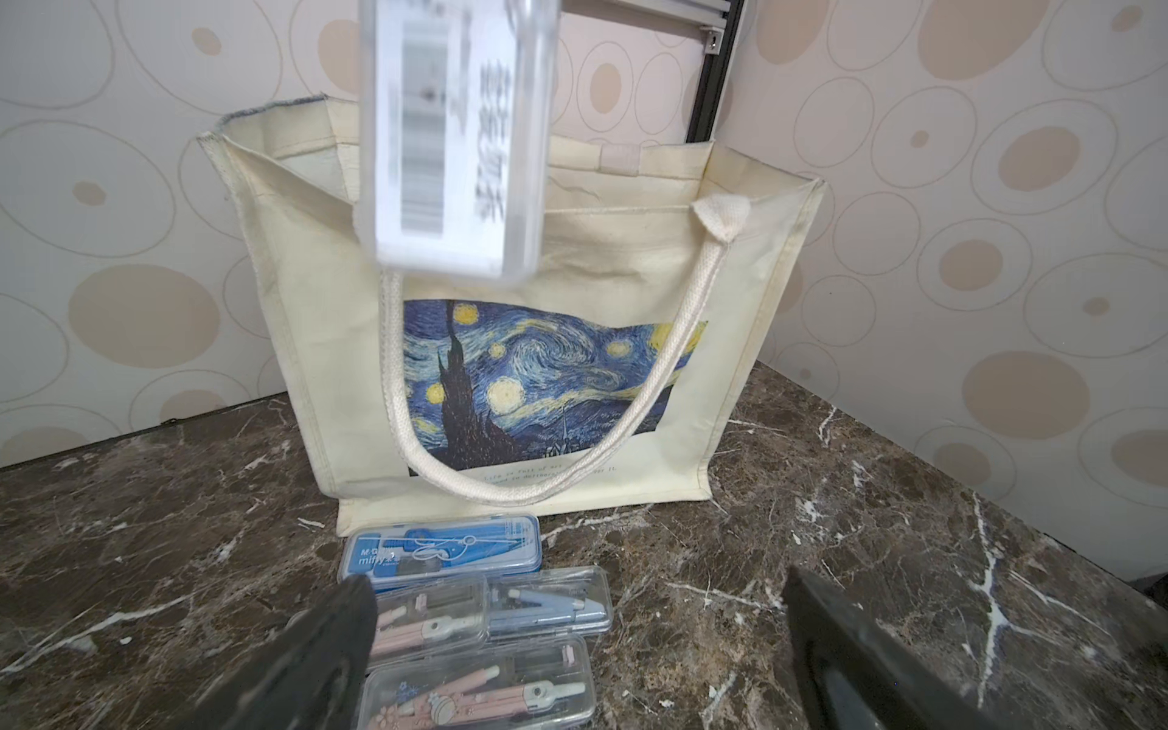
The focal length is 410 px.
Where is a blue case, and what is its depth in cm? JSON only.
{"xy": [443, 549], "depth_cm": 34.3}
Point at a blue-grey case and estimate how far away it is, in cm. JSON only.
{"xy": [549, 608], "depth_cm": 31.8}
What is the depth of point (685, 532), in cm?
39.6
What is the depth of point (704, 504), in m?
0.425
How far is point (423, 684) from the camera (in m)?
0.254
